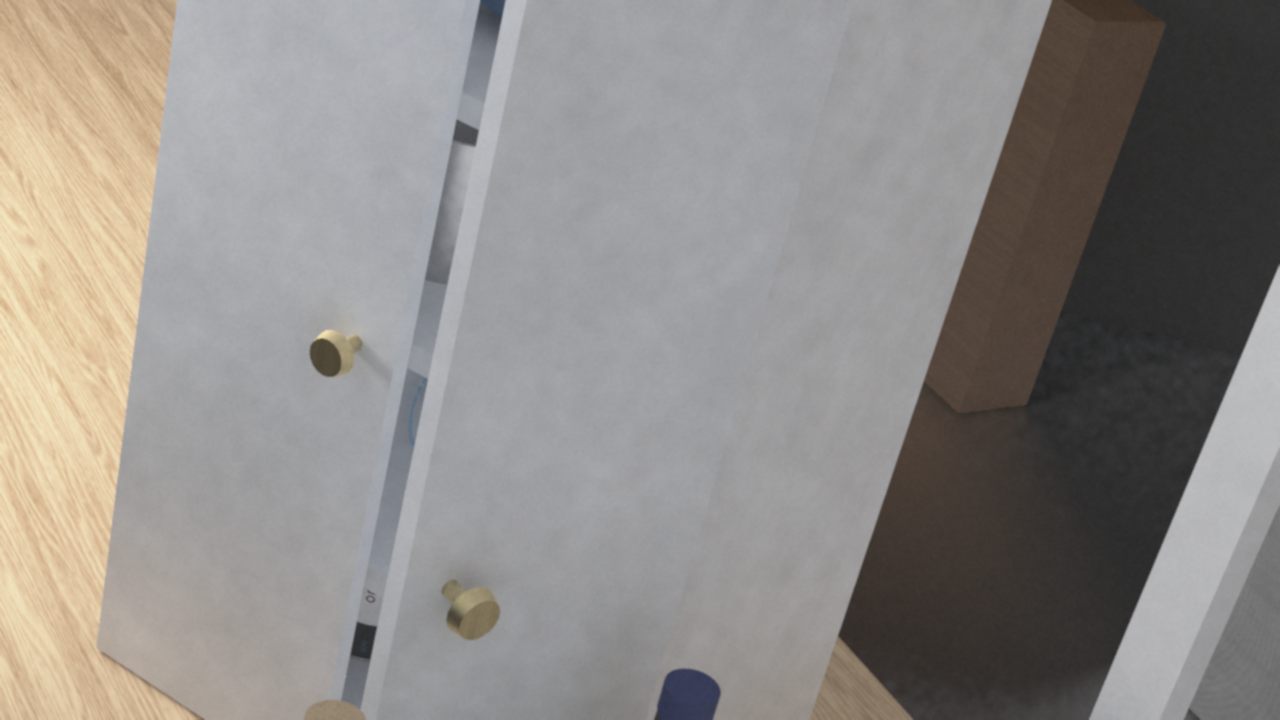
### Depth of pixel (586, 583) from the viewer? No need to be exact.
1.1 meters.

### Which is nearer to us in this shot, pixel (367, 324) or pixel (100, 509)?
Pixel (367, 324).

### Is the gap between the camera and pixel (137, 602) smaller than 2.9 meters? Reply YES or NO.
YES.

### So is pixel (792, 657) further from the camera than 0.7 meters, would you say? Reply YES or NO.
YES.

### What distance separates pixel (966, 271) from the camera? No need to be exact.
3.5 meters.

